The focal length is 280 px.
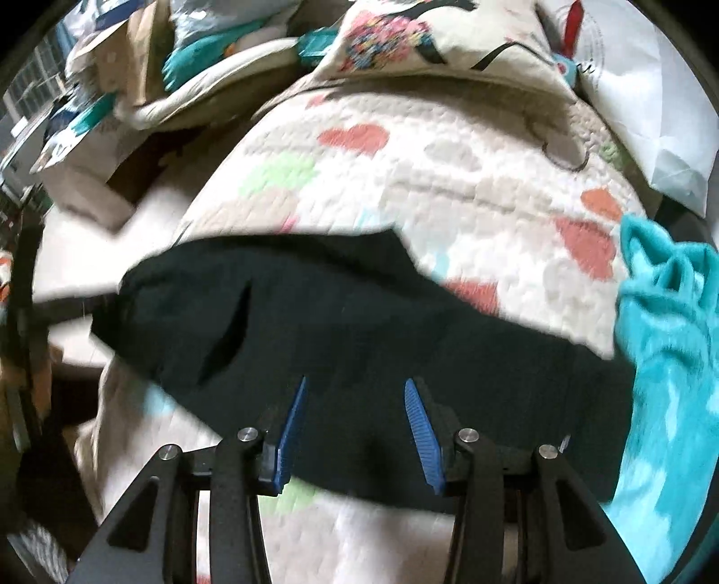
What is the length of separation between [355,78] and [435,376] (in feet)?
1.372

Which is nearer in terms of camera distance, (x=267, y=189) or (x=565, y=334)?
(x=565, y=334)

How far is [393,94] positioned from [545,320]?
1.211 ft

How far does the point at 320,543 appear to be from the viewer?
147 millimetres

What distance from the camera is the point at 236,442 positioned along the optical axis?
0.230 ft

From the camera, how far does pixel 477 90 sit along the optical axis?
30.3 centimetres

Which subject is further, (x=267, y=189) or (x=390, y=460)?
(x=267, y=189)

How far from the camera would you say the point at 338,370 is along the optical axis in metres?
0.198

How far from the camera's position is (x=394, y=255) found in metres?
0.212

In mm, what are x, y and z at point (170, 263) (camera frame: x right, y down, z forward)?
(-196, -49, 242)

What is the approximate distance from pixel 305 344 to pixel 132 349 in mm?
190

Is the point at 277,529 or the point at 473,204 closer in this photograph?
the point at 277,529

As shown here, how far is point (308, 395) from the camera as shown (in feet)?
0.632

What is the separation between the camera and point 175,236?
0.928 feet

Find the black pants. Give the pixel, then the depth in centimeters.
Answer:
(360, 324), 20.9 centimeters

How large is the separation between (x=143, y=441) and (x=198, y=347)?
0.378ft

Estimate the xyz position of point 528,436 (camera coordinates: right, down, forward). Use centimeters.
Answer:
(12.8, 9.5, 16.0)

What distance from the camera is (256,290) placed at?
22.5cm
